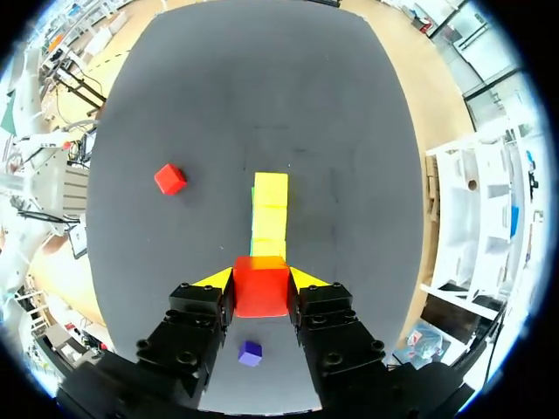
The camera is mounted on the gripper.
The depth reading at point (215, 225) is 25.1 cm.
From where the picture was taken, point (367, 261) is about 26.2 cm away.
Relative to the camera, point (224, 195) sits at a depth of 25.3 cm.
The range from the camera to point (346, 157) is 26.5 cm.
